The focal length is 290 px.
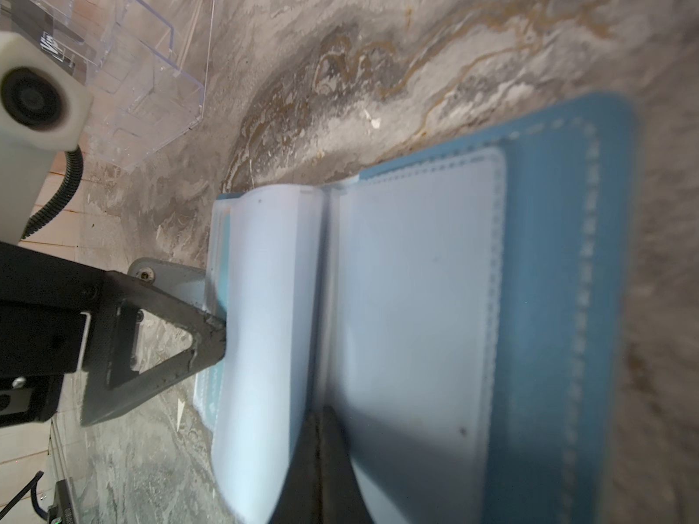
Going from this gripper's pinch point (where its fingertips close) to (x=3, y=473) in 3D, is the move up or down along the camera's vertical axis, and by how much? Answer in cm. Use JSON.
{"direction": "down", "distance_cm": 33.2}

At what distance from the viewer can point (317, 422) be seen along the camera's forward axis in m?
0.09

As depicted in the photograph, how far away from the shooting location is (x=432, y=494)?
79 mm

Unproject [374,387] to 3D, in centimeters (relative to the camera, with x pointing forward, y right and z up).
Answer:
(9.0, 0.7, -3.6)

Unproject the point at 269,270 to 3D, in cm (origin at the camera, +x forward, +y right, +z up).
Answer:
(10.2, -2.9, -0.3)

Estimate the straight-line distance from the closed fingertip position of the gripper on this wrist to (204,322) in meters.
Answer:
0.06

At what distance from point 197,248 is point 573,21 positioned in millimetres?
186

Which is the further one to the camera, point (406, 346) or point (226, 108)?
point (226, 108)

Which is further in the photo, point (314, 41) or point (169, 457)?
point (169, 457)

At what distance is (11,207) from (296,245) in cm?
12.7

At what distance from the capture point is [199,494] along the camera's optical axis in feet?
0.50

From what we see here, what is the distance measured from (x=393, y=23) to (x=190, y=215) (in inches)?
6.17

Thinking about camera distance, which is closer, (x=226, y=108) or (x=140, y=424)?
(x=226, y=108)

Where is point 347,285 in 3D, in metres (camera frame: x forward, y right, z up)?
(0.099, -0.001, -0.007)

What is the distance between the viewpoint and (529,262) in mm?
70

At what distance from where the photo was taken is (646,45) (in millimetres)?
63

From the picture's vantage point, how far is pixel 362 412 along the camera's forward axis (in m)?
0.09

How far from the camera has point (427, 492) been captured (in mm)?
79

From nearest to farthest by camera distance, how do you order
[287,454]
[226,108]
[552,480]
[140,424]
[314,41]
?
[552,480] < [287,454] < [314,41] < [226,108] < [140,424]

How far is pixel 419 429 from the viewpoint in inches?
3.20

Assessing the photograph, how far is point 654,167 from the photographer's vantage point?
0.06 m

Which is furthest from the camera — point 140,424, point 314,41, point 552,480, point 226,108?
point 140,424

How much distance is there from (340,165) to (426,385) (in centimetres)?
7.4

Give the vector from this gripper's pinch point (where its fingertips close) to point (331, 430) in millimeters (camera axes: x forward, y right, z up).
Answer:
(-13, 7, 5)

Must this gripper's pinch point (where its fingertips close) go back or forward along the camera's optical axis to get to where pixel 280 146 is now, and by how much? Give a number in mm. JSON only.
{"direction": "forward", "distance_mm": 37}

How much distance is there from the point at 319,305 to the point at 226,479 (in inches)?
2.97

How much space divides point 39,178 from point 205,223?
7.6 centimetres
